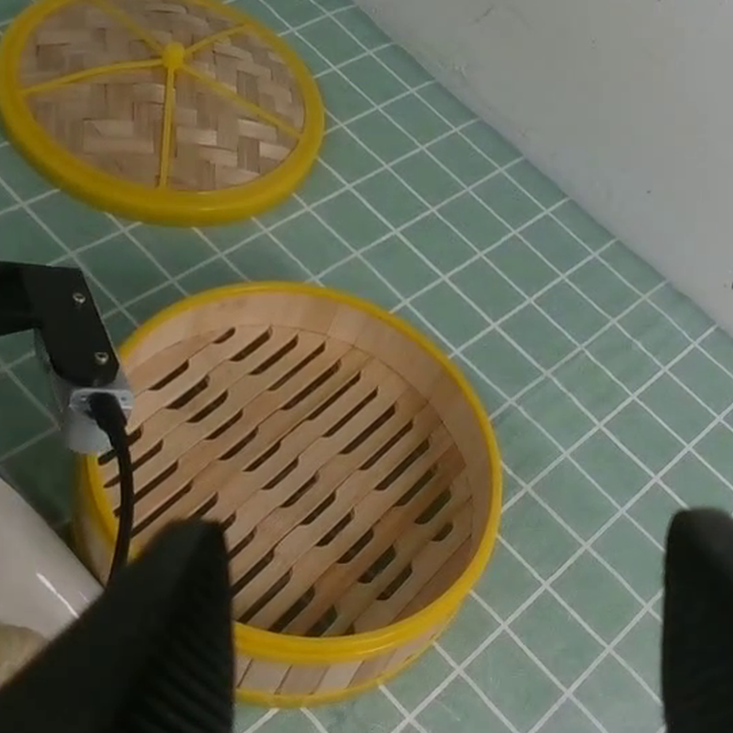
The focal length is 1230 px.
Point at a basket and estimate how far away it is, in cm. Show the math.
Location: (308, 416)
Edges: (302, 286), (328, 699)
Apparent size = sqrt((328 - 302)^2 + (699 - 286)^2) = 414 px
True size: about 23.4 cm
Depth = focal length * true size / apparent size = 1230 * 23.4 / 414 = 69.5 cm
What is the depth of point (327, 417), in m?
0.708
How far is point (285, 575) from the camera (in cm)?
63.6
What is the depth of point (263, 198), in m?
0.829
